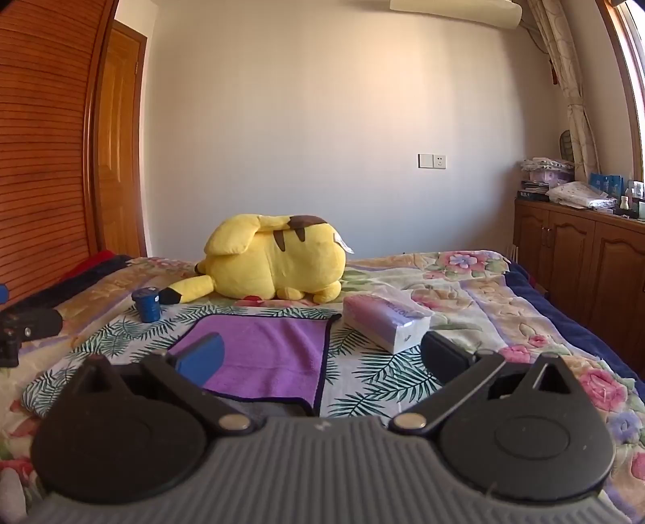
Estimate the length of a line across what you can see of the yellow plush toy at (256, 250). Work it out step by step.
Real size ≈ 21.4 cm
Endpoints: (256, 215), (256, 295)
Apparent size = 295 - 215 = 80 px
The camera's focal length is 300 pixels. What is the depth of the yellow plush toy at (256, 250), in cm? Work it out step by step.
Depth = focal length × real size / apparent size = 300 × 21.4 / 80 = 80.2 cm
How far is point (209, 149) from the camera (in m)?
1.706
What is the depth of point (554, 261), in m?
1.197
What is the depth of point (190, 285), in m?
0.707
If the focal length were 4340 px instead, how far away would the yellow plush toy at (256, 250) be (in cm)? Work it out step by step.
Depth = focal length × real size / apparent size = 4340 × 21.4 / 80 = 1161.0 cm
